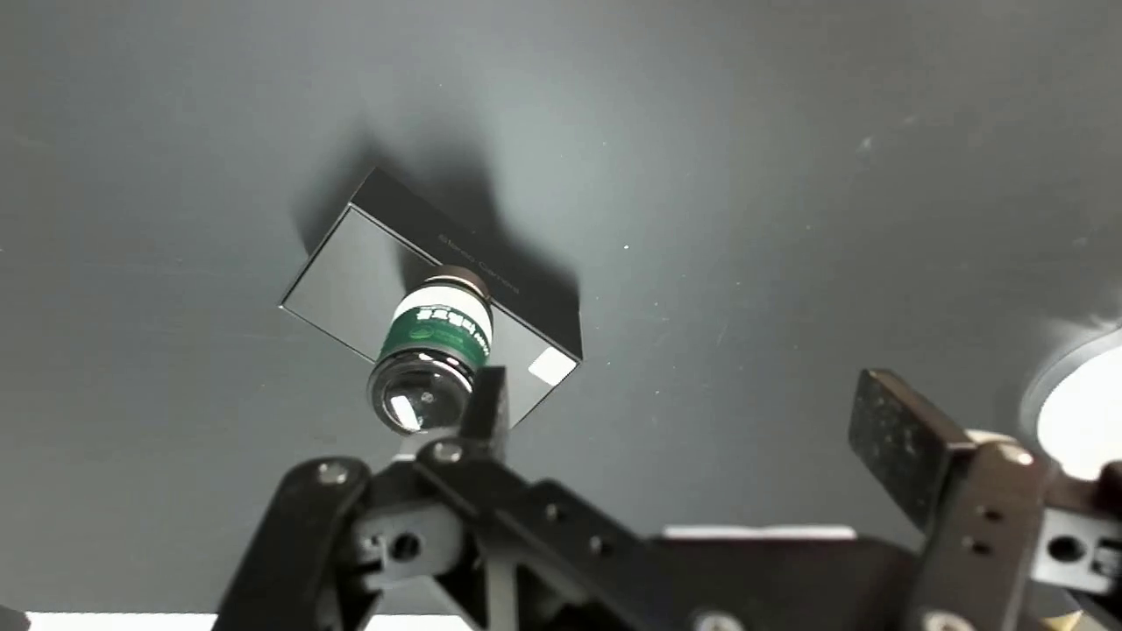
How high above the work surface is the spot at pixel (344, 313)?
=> about 7.9 centimeters
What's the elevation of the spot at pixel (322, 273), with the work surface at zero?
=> about 7.9 centimeters
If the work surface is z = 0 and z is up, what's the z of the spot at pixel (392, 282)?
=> about 7.9 centimeters
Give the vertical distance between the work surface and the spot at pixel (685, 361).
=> about 0.0 centimeters
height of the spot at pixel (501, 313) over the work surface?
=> about 7.9 centimeters
